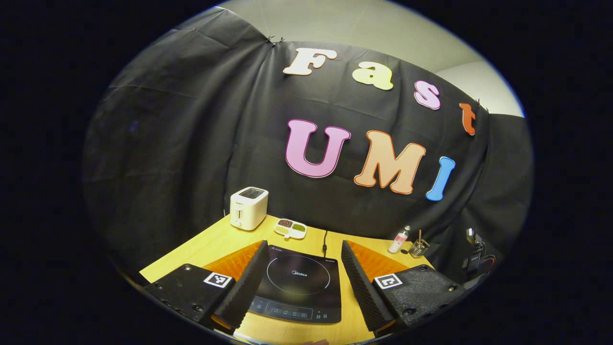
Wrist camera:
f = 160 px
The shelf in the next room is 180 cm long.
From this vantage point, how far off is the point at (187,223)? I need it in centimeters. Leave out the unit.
58.6
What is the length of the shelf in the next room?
180 cm
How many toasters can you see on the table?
One
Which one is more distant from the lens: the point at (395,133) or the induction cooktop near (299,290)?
point at (395,133)
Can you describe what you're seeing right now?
A wooden table with a black cooktop, a white toaster and a few small items stands in front of a black curtain decorated with colourful letters, with two gripper fingers in the foreground.
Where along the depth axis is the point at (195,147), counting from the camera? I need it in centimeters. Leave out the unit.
57.3
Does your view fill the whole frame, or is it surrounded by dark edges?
Surrounded by dark edges
